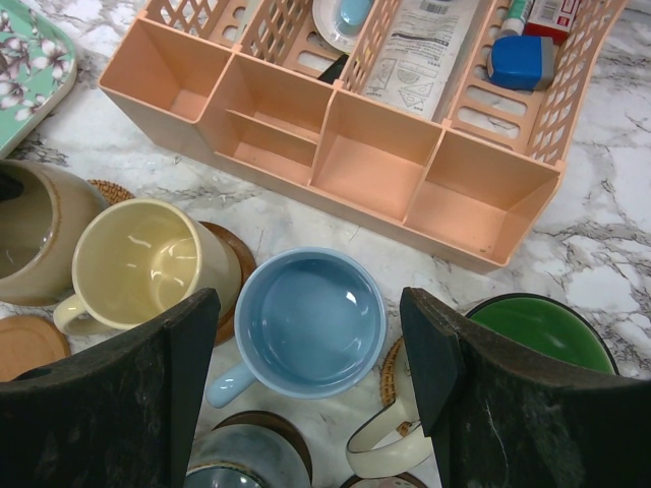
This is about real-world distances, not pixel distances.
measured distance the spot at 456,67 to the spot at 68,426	15.0 inches.
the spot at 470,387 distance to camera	3.2 inches.
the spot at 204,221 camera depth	13.7 inches.
